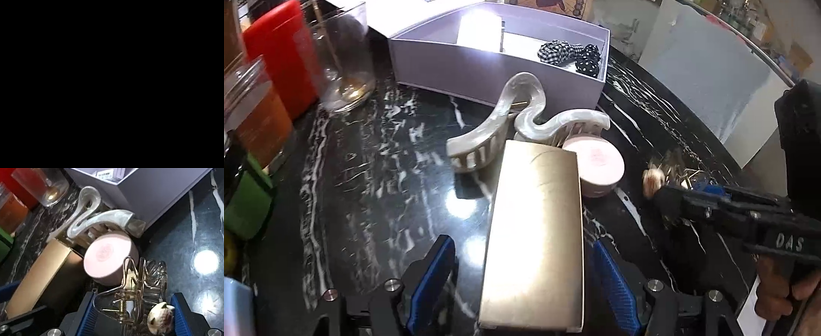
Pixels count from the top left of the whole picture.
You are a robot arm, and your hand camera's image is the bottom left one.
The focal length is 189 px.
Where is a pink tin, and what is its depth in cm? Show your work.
Location: (108, 263)
Opposite edges: (93, 279), (128, 236)
Size in the image = √((128 − 93)² + (279 − 236)²) = 55 px
True size ≈ 4.7 cm
Depth = focal length × true size / size in the image = 189 × 4.7 / 55 = 16.2 cm
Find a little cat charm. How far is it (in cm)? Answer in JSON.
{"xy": [163, 318], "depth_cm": 10.0}
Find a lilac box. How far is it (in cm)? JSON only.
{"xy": [169, 172], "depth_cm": 17.2}
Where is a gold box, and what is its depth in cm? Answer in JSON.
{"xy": [43, 279], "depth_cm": 15.6}
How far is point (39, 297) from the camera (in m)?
0.15
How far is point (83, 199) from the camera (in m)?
0.21
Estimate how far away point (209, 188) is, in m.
0.19
